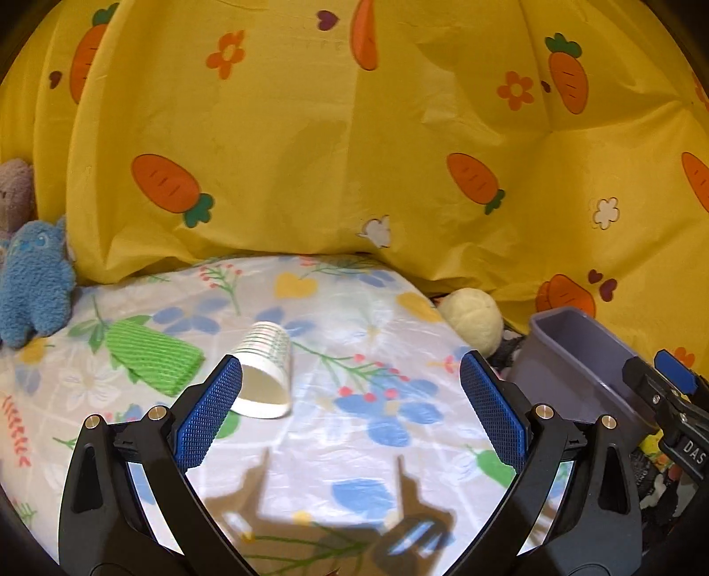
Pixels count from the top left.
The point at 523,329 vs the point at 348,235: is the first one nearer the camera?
No
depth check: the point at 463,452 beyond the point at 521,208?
No
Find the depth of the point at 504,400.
That's 71 mm.
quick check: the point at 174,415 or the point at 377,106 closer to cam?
That's the point at 174,415.
